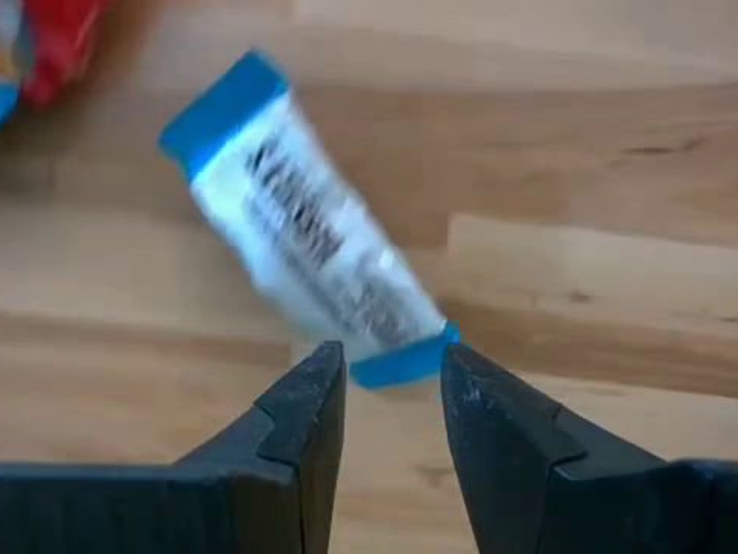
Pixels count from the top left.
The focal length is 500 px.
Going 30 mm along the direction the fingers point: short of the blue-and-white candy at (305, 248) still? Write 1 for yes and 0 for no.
0
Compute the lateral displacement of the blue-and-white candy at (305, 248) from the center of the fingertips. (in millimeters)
About 22 mm left, I think.
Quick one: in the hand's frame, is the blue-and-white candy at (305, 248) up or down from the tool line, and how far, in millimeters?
Roughly 22 mm up.
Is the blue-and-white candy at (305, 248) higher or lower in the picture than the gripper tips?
In the picture, the blue-and-white candy at (305, 248) appears higher than the gripper tips.
